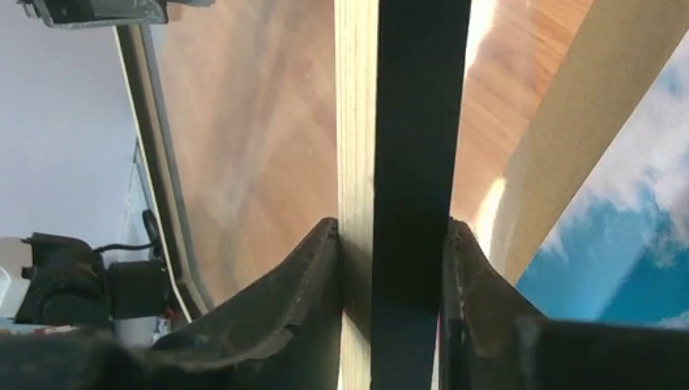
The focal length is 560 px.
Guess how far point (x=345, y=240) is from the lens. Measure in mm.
Somewhere near 127 mm.
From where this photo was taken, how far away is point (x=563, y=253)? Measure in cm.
About 19.1 cm from the camera.
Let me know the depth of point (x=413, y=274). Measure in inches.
I'd say 4.9 in.
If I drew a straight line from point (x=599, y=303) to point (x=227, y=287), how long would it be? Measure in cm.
The distance is about 38.8 cm.
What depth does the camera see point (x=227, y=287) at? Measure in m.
0.516 m from the camera.
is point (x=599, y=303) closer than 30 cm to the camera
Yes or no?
yes
